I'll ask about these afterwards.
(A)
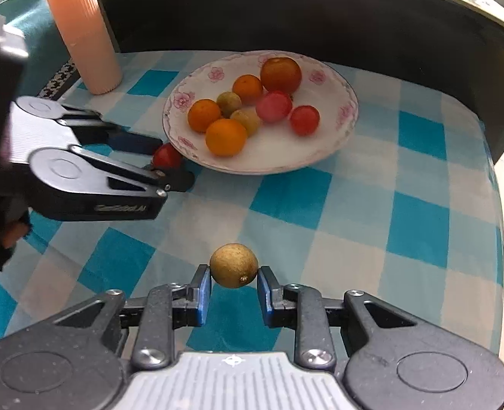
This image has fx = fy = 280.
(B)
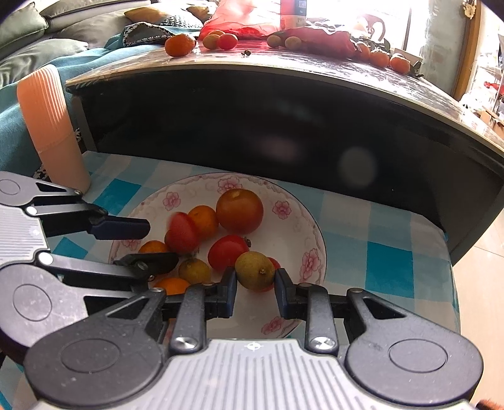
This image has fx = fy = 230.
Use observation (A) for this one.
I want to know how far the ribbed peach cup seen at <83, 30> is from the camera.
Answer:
9.8 inches.
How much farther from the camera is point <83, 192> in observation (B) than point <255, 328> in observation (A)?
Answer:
3.5 inches.
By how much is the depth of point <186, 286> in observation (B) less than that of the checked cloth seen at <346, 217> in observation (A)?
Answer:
2.1 inches.
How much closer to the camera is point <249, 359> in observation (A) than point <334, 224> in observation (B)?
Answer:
7.1 inches.
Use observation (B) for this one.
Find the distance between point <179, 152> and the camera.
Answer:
11.3 inches.
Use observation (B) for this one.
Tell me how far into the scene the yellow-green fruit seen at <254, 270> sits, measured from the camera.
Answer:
5.2 inches.
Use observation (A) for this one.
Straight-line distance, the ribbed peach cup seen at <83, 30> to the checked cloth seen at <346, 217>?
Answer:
13.9 inches.
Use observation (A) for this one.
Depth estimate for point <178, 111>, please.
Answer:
10.3 inches.
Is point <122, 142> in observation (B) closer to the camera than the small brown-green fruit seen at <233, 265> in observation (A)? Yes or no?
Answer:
No.
